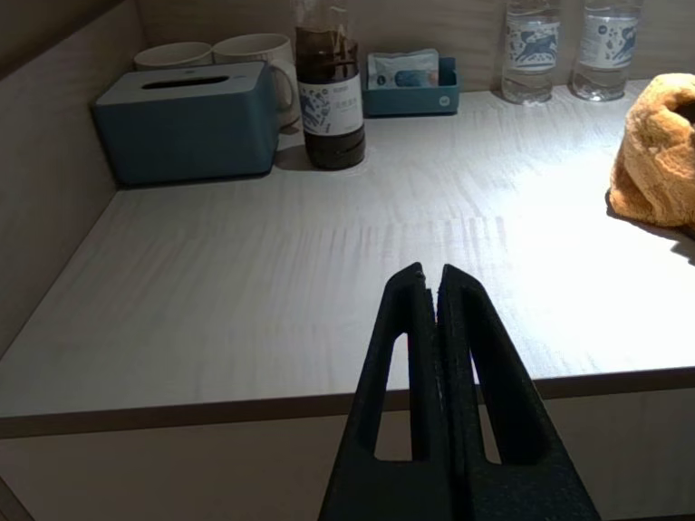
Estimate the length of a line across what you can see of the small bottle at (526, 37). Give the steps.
True span ≈ 6.1 cm
Edge pixels: (506, 36), (558, 40)
Span in pixels = sqrt((558 - 506)^2 + (40 - 36)^2) = 52 px
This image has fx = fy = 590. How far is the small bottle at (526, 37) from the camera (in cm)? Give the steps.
Distance from the camera = focal length * true span / span in pixels = 590 * 6.1 / 52 = 69.2 cm
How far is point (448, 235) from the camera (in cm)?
50.8
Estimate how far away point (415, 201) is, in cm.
55.7
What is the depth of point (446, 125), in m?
0.700
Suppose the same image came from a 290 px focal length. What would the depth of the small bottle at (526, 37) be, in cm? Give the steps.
Distance from the camera = focal length * true span / span in pixels = 290 * 6.1 / 52 = 34.0 cm
